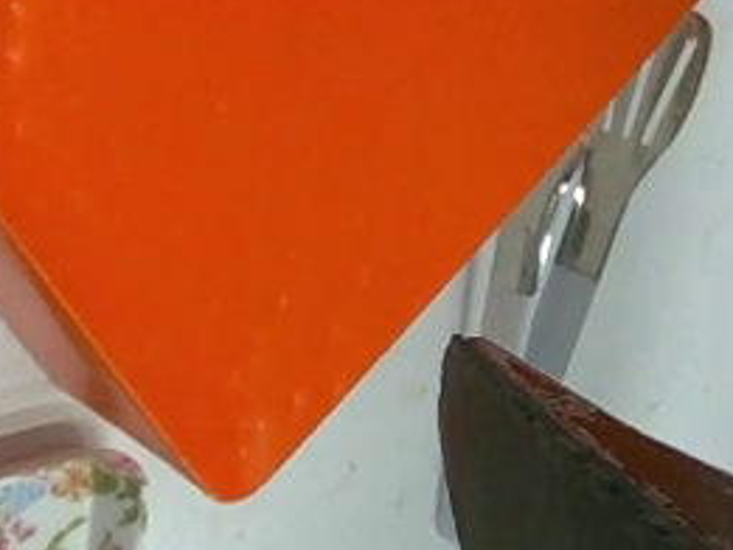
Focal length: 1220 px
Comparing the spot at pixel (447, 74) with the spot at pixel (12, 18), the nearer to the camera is the spot at pixel (12, 18).
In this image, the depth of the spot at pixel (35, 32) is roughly 22.0 centimeters.
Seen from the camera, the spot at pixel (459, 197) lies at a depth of 33.6 centimeters.
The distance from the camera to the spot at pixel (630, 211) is 56.7 centimeters.
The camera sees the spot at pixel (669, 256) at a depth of 61.4 centimeters.
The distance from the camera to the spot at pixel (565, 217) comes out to 48.4 centimeters.
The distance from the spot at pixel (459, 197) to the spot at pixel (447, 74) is 3.8 centimeters.
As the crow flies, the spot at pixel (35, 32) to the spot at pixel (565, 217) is 29.7 centimeters.
